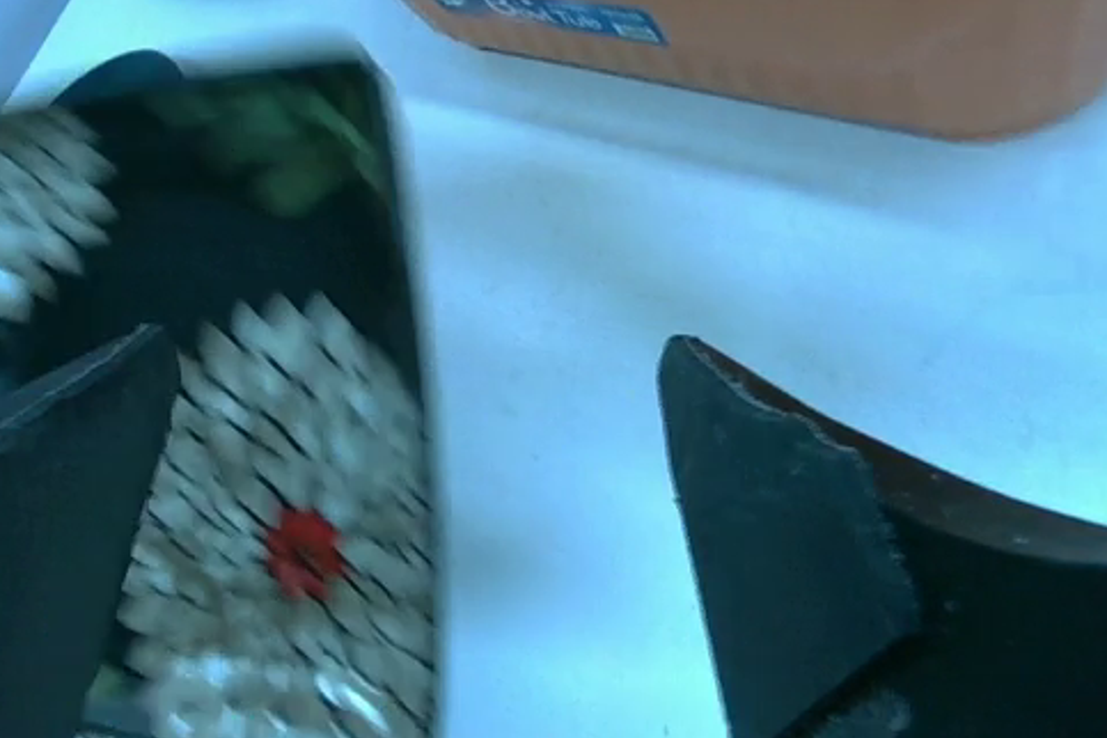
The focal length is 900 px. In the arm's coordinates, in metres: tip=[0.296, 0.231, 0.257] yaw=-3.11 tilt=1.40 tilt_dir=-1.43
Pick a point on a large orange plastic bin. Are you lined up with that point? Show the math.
Large orange plastic bin: pixel (972, 1)
Where the gripper would land if lowered vertically: (751, 561)
Gap right in the picture: about 0.107 m
Gap up in the picture: about 0.125 m
Picture right, in the arm's axes = (cos(yaw), sin(yaw)) = (cos(-3.11), sin(-3.11)) = (-1.000, -0.032)
Picture up, in the arm's axes = (-sin(yaw), cos(yaw)) = (0.032, -1.000)
Move = gap right * picture right + gap up * picture up = 0.107 * (-1.000, -0.032) + 0.125 * (0.032, -1.000) = (-0.103, -0.128) m
Target = tip + move = (0.296, 0.231) + (-0.103, -0.128) = (0.193, 0.103) m
Distance to move = sqrt((-0.103)^2 + (-0.128)^2) = 0.164 m
Lined up (within 0.02 m)? 0.164 >= 0.02, so no
